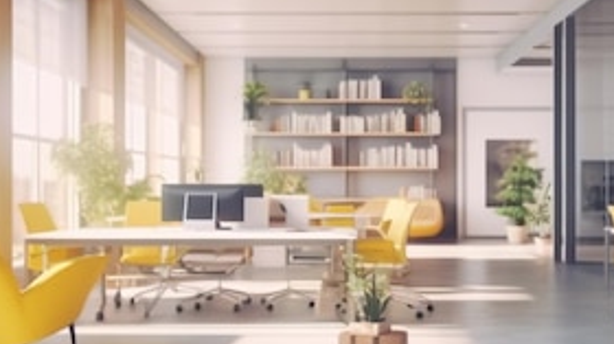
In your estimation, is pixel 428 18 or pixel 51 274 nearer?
pixel 51 274

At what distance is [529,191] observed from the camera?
51.5ft

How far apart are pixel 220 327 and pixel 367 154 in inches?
372

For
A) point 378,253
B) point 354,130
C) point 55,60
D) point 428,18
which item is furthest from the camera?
point 354,130

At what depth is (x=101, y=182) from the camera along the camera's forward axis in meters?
9.56

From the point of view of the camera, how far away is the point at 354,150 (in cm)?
1641

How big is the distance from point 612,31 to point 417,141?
5.77 meters

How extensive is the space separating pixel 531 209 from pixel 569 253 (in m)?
3.11

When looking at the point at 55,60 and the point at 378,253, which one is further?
the point at 55,60

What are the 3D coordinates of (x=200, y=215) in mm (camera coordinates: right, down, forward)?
(-862, 355, 7565)

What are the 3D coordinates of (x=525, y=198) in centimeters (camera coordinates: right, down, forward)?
(375, 45, 1572)

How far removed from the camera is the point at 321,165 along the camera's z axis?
16.1m

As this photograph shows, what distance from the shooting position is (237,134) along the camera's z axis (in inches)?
658

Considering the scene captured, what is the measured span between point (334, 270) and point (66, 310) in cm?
282

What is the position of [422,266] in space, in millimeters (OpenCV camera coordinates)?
(1476, 1203, 11781)

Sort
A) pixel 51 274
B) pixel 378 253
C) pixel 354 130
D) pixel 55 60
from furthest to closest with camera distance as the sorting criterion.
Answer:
pixel 354 130, pixel 55 60, pixel 378 253, pixel 51 274

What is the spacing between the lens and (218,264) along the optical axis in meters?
11.1

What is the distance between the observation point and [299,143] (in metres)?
16.5

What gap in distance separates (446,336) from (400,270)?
376 centimetres

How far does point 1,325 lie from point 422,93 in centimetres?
1189

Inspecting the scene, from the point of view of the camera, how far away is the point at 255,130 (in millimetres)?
16205

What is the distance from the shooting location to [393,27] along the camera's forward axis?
13608mm
